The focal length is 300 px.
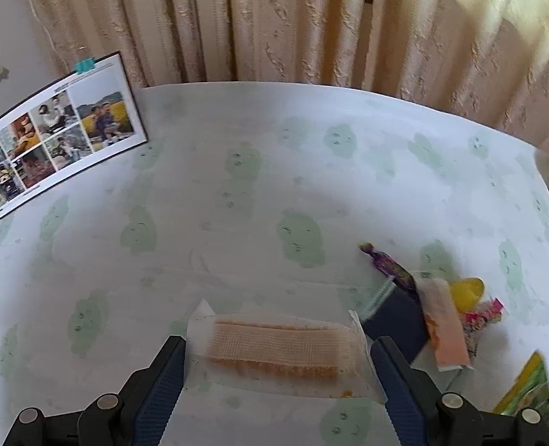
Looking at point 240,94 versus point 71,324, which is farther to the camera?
point 240,94

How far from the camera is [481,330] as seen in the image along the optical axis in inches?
9.91

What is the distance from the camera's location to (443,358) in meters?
0.207

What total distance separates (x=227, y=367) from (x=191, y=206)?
26.2 centimetres

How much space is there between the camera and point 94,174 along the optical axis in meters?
0.372

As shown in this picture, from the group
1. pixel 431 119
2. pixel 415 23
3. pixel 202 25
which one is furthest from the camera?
pixel 202 25

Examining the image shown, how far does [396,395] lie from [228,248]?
24.8 centimetres

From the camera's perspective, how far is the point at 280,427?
0.697 ft

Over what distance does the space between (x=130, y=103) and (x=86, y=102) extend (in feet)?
0.210

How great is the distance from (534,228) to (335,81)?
2.255 ft

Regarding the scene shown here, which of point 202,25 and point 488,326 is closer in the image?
point 488,326

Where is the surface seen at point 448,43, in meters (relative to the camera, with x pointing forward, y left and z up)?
(0.673, -0.508, 0.563)

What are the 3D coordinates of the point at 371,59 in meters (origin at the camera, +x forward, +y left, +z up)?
(0.799, -0.293, 0.518)

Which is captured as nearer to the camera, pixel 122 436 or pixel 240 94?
pixel 122 436

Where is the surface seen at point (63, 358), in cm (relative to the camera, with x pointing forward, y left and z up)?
(23.7, 22.8, -13.6)

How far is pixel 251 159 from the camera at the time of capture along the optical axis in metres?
0.374

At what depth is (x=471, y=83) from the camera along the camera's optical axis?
69.6 centimetres

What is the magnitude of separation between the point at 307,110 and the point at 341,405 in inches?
14.87

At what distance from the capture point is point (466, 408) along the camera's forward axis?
0.189 ft

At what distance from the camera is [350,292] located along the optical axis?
0.280 meters

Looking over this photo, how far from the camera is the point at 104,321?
0.860 ft

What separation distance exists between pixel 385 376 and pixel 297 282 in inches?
7.91

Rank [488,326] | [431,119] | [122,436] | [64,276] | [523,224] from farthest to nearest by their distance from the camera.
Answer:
[431,119]
[523,224]
[64,276]
[488,326]
[122,436]
